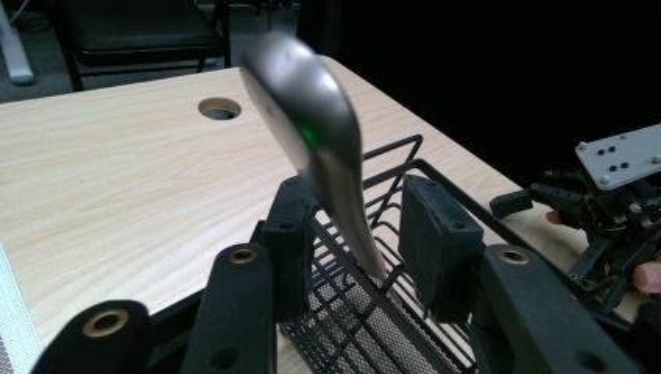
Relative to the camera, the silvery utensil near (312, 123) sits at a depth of 4.6 centimetres.
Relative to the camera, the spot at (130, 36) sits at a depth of 88.1 centimetres.
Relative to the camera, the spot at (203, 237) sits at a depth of 27.0 centimetres.
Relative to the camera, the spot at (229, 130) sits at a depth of 37.6 centimetres.
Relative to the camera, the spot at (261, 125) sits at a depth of 39.5 centimetres.
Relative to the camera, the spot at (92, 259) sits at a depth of 23.7 centimetres.
